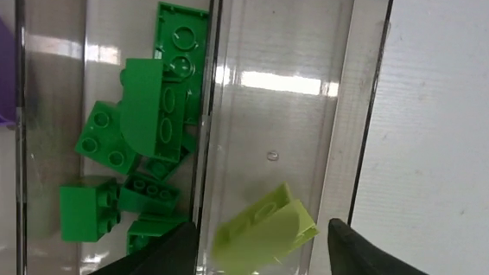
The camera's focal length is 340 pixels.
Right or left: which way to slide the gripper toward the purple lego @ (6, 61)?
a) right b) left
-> b
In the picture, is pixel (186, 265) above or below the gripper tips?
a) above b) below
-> b
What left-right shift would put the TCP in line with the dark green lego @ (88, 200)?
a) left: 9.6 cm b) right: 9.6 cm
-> a
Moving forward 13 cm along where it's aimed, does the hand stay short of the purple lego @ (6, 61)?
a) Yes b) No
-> b
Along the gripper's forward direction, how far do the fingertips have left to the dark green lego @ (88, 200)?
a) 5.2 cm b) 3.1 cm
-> b
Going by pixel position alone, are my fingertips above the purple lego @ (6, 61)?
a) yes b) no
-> b
